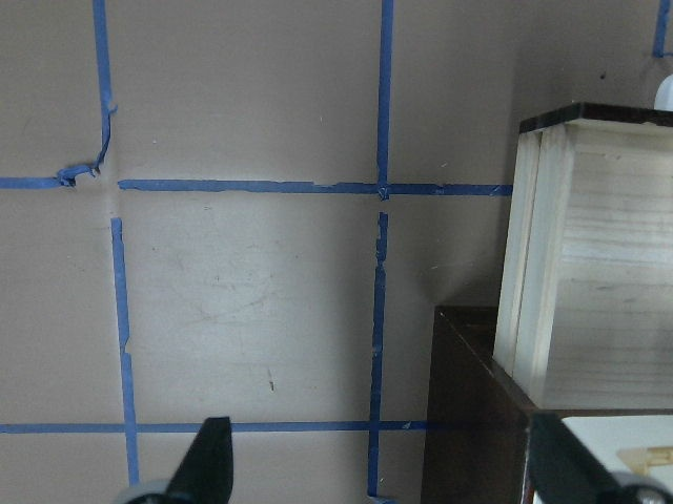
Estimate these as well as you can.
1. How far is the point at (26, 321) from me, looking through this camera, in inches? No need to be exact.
It's roughly 18 in from the lens.
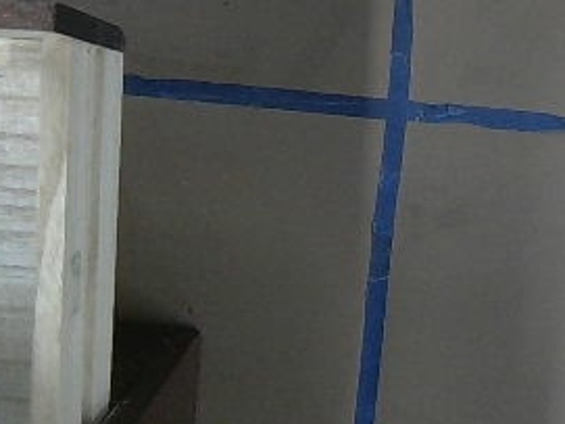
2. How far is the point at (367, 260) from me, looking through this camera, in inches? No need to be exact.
It's roughly 19 in from the lens.
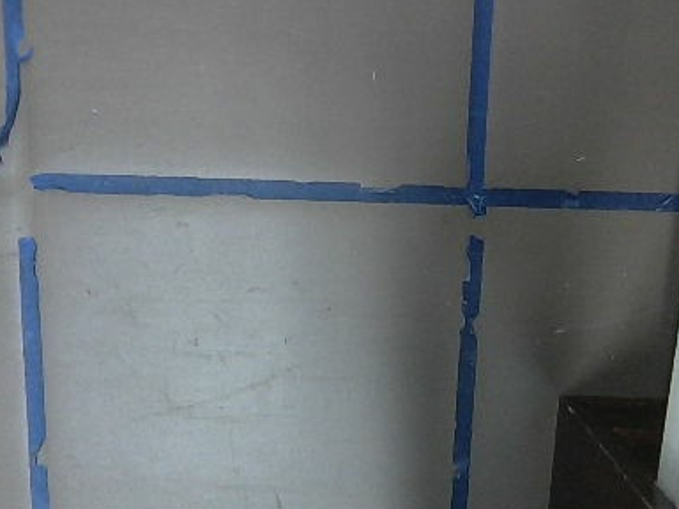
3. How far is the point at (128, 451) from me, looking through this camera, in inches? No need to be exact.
It's roughly 18 in from the lens.
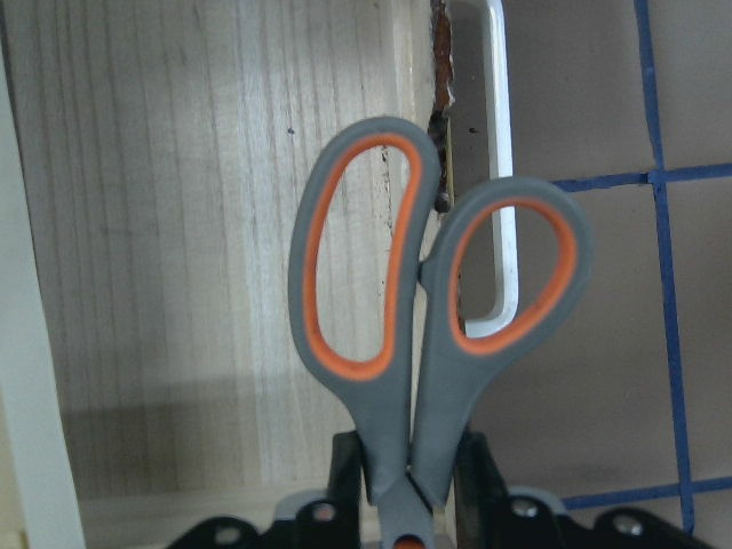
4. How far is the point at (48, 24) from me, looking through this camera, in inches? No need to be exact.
It's roughly 10 in from the lens.
